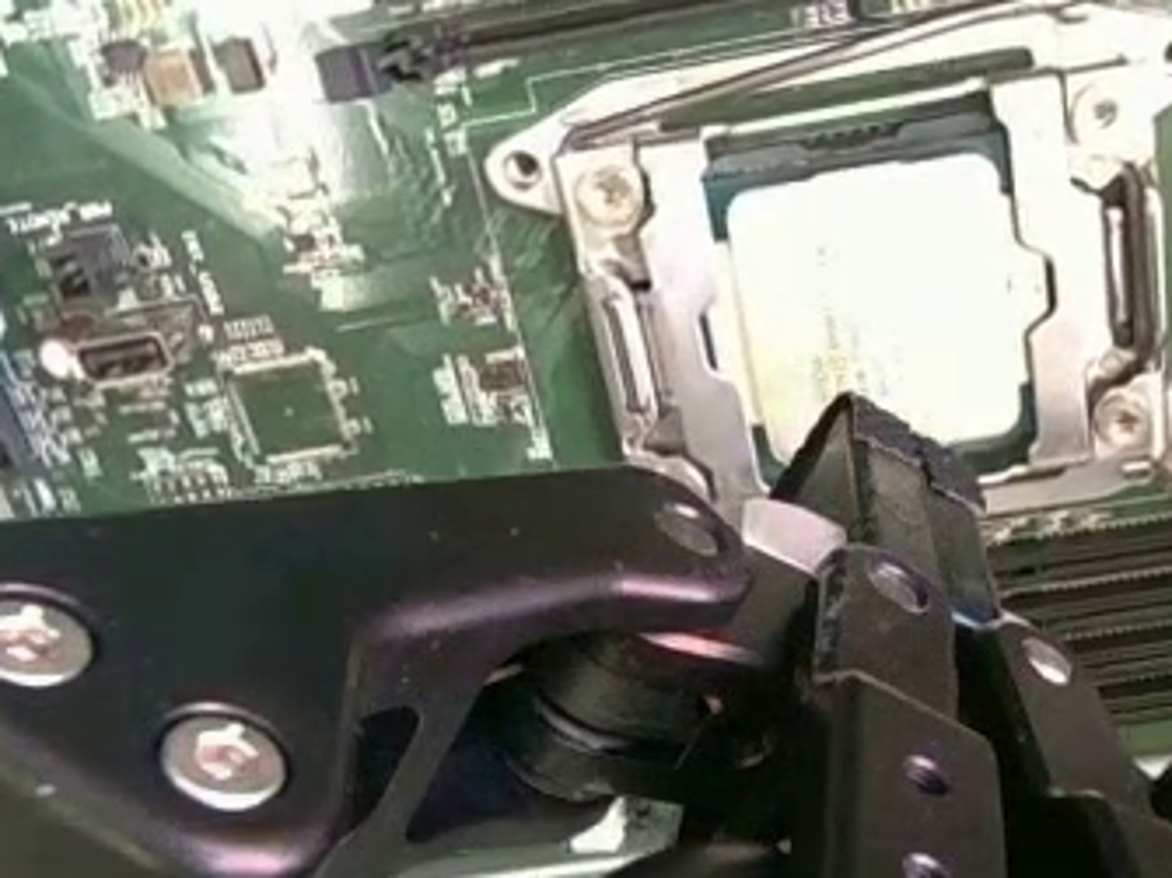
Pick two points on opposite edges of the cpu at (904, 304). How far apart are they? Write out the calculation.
Physical size ≈ 4.5 cm
Edges: (738, 320), (1045, 291)
Size in the image = √((1045 − 738)² + (320 − 291)²) = 308 px
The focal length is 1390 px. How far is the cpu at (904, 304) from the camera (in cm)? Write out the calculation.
Depth = focal length × physical size / size in the image = 1390 × 4.5 / 308 = 20.3 cm
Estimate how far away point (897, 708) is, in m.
0.10
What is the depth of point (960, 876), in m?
0.09
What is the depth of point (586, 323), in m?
0.21
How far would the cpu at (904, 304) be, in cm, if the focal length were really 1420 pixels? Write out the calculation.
Depth = focal length × physical size / size in the image = 1420 × 4.5 / 308 = 20.7 cm
